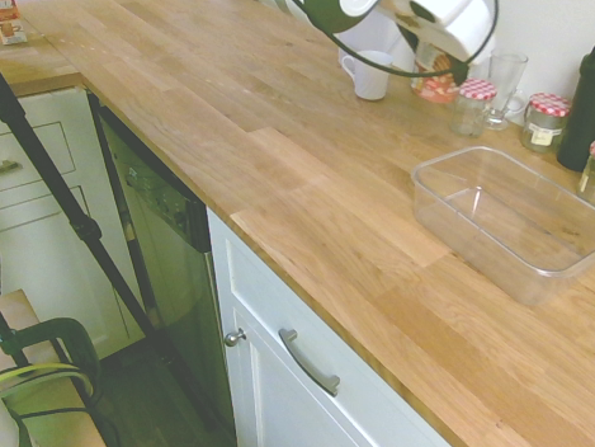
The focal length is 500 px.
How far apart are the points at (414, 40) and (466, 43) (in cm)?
15.6
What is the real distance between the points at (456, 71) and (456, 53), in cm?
7.5
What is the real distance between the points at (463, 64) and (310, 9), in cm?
27.8
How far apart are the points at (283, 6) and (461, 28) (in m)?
0.187
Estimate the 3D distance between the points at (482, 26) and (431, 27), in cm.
6.1
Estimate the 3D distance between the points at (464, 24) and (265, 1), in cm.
20.7
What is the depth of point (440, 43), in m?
0.593
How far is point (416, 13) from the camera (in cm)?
53.1
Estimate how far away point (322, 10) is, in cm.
44.4
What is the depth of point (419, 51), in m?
0.706
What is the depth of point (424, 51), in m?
0.713
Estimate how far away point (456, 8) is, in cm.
51.2
